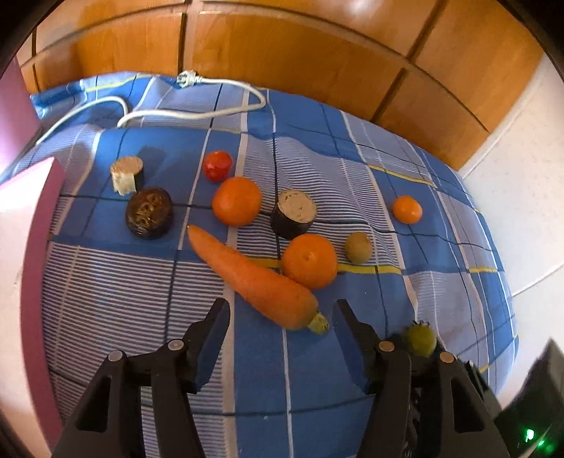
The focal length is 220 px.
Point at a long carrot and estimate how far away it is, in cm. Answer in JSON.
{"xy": [277, 296], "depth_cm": 12.8}
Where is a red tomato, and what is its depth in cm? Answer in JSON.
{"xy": [218, 162], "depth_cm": 17.3}
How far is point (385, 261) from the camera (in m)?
0.19
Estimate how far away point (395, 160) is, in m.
0.30
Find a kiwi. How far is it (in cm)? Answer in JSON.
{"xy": [357, 245], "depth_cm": 17.3}
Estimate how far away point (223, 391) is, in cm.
10.8
